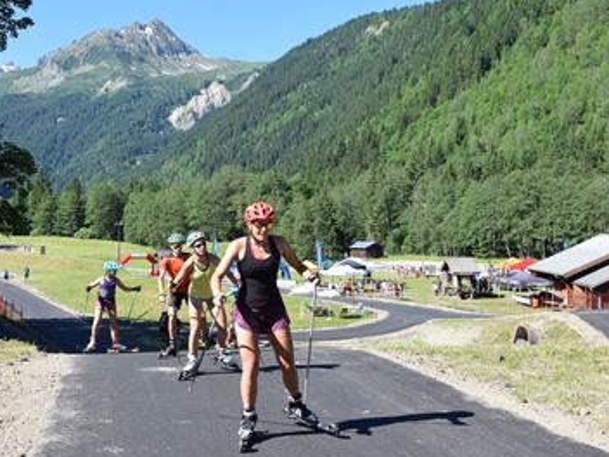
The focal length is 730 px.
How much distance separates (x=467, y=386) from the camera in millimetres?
13440

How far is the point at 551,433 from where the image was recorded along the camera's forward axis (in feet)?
34.1

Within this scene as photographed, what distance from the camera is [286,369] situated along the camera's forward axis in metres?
9.36

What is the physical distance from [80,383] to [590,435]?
7923mm

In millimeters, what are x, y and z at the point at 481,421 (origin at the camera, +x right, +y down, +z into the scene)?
(2440, 2693, 10833)

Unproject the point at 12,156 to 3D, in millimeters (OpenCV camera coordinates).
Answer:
(-11773, -2889, 28312)

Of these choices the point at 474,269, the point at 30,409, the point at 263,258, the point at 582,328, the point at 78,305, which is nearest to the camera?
the point at 263,258

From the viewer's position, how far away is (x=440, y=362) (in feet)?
52.6

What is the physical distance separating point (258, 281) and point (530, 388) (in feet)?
21.1

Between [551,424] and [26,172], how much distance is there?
23777mm

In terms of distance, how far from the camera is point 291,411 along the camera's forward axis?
387 inches

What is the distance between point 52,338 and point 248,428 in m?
35.3

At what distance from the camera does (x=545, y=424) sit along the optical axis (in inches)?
428

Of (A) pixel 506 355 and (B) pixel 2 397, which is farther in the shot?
(A) pixel 506 355

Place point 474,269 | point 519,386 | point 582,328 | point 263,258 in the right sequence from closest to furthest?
point 263,258, point 519,386, point 582,328, point 474,269

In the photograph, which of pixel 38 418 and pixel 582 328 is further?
pixel 582 328

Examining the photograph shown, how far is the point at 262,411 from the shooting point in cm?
1074

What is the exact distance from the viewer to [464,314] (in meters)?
63.9

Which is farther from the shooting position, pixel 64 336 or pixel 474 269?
pixel 474 269

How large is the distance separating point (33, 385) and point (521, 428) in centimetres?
784

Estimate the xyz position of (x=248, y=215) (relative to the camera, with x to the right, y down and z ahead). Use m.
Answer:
(-0.70, -0.16, 9.00)

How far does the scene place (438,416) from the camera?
11.0 metres

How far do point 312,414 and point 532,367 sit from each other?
7.06 metres
